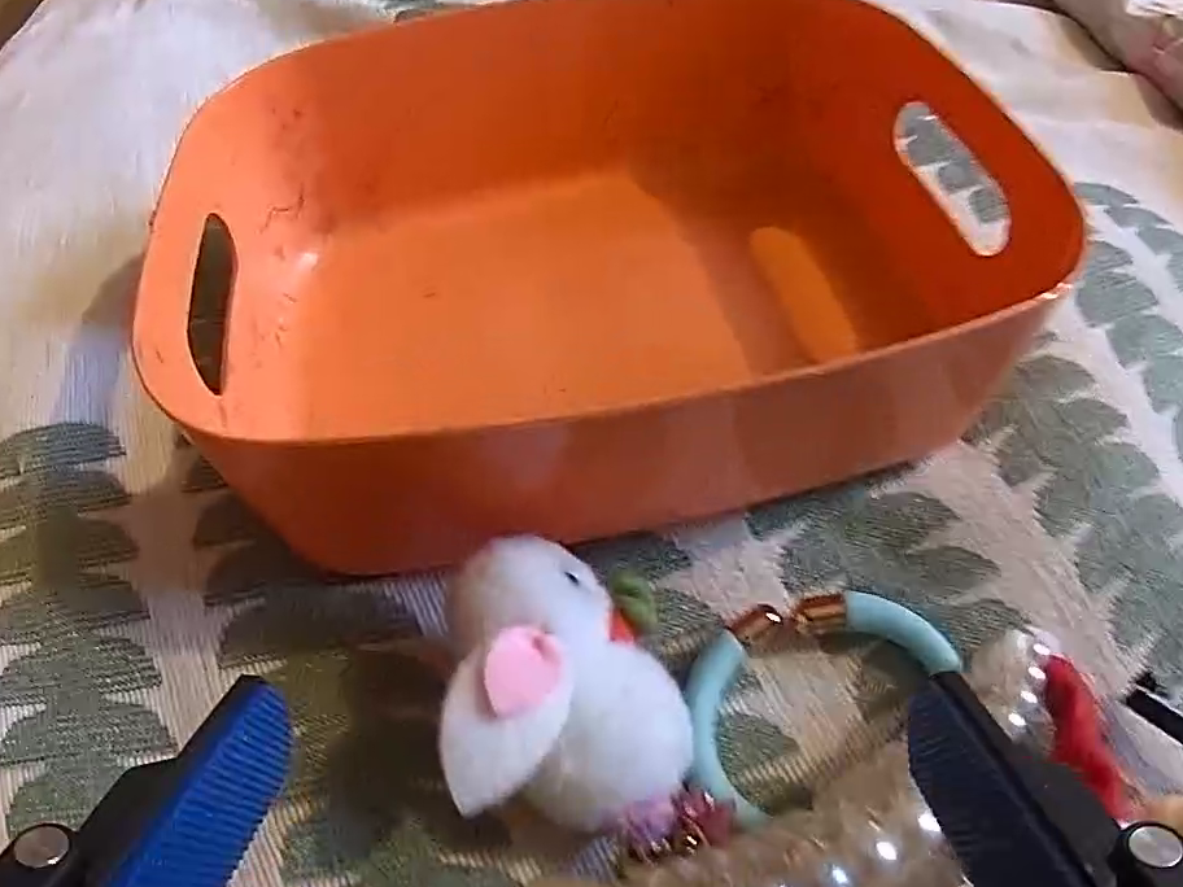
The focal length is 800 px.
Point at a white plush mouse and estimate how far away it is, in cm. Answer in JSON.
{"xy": [564, 717], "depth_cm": 12.6}
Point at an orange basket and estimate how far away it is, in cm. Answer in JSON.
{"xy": [593, 261], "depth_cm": 23.2}
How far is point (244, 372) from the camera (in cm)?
18.8
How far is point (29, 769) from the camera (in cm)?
13.8
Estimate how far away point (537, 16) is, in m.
0.207
